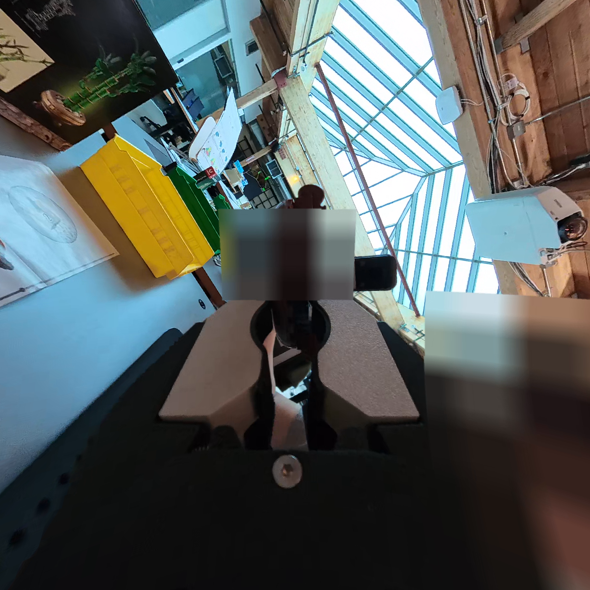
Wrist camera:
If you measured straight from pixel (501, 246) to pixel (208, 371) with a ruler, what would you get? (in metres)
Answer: approx. 2.65 m
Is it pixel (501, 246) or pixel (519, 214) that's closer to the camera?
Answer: pixel (519, 214)
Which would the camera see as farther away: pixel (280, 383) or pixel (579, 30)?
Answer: pixel (579, 30)
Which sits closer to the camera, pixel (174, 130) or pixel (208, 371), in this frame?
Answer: pixel (208, 371)
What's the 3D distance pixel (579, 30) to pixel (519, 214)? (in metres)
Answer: approx. 1.26 m
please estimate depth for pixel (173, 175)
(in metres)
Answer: approx. 0.81 m
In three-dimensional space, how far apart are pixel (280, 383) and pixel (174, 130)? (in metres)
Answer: approx. 4.71 m
